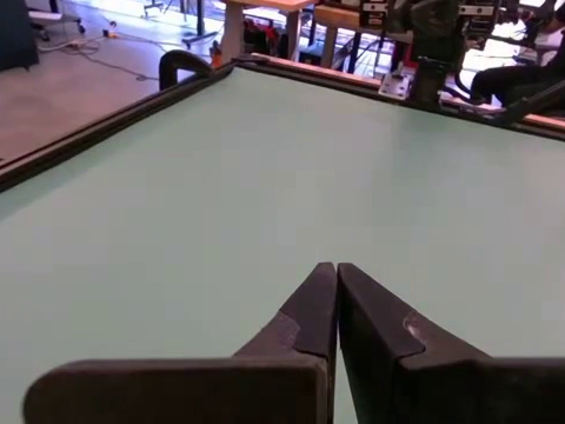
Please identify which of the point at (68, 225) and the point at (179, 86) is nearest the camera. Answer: the point at (68, 225)
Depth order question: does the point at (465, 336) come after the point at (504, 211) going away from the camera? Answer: nope
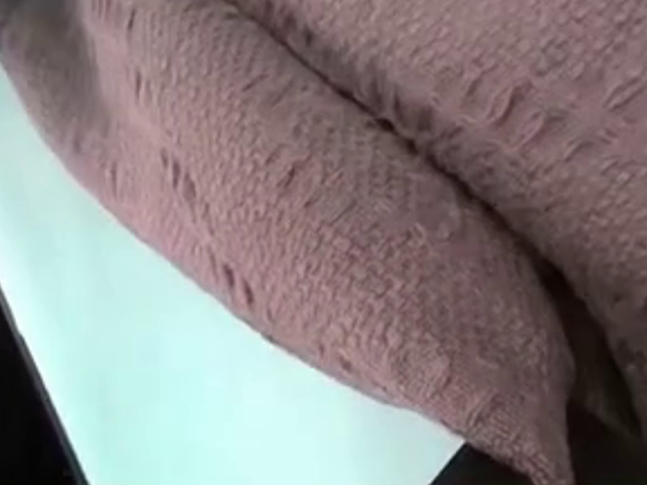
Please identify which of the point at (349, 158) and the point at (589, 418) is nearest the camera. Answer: the point at (589, 418)
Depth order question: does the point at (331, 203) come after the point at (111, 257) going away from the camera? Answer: nope
